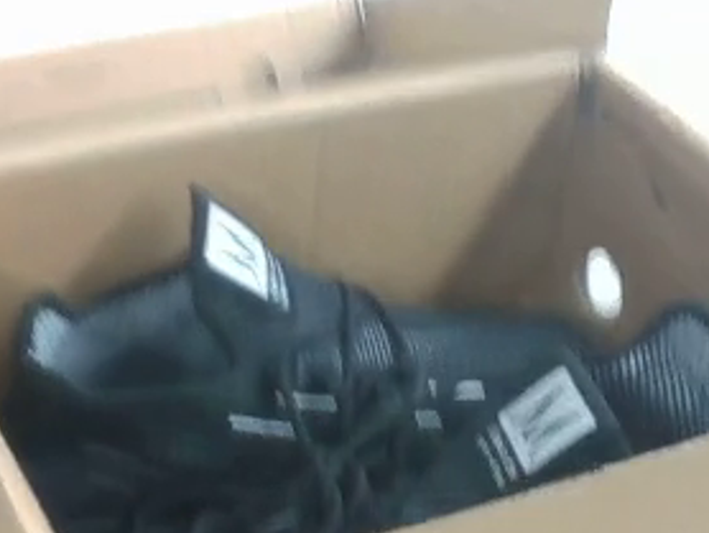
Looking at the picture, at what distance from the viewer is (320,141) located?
614mm

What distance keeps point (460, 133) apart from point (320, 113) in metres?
0.070

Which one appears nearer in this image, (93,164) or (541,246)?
(93,164)

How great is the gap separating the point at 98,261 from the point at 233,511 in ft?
0.368

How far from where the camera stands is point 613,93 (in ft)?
2.164

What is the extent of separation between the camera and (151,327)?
564mm

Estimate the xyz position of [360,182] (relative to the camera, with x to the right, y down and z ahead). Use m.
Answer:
(0.002, -0.034, 0.635)

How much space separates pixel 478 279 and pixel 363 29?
20.2 centimetres

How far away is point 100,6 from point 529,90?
0.770ft

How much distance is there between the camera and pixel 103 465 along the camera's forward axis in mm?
528

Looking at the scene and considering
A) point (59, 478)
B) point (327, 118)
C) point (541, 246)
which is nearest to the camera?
point (59, 478)

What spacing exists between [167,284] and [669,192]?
0.210 metres

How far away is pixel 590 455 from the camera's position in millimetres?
552

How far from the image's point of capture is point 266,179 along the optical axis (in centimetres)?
61.0

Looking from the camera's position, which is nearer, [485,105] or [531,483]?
[531,483]

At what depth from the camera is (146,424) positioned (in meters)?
0.526

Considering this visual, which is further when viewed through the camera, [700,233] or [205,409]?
[700,233]

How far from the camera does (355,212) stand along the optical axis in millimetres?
642

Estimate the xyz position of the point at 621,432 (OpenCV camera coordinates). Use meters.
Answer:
(0.094, 0.059, 0.552)

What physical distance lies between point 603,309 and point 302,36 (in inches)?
9.38

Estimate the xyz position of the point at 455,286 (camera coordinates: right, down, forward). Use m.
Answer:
(0.045, 0.009, 0.694)

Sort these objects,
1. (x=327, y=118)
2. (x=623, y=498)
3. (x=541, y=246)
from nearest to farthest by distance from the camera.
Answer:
(x=623, y=498) < (x=327, y=118) < (x=541, y=246)

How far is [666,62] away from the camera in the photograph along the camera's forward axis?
38.00 inches
